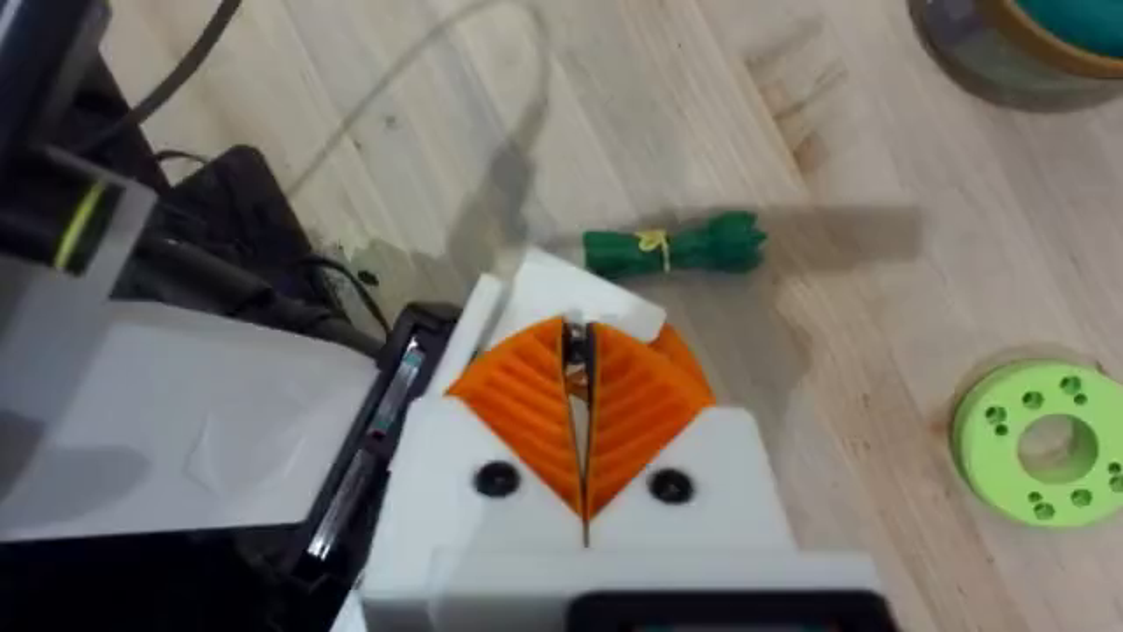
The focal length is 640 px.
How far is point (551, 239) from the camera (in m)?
0.39
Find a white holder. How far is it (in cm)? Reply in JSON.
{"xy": [562, 290], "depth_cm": 22.1}
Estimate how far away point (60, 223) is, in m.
0.13
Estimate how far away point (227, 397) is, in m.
0.17
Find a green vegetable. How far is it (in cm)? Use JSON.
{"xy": [676, 248], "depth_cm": 35.2}
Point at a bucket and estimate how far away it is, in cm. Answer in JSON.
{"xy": [1036, 37], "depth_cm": 24.6}
